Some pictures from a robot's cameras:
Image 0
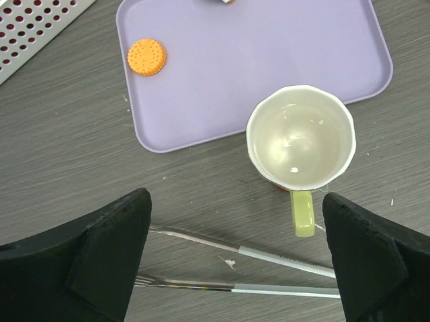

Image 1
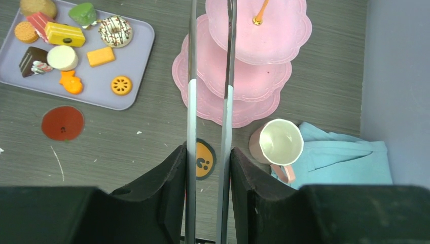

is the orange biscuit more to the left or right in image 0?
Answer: left
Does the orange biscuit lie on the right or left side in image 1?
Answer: left
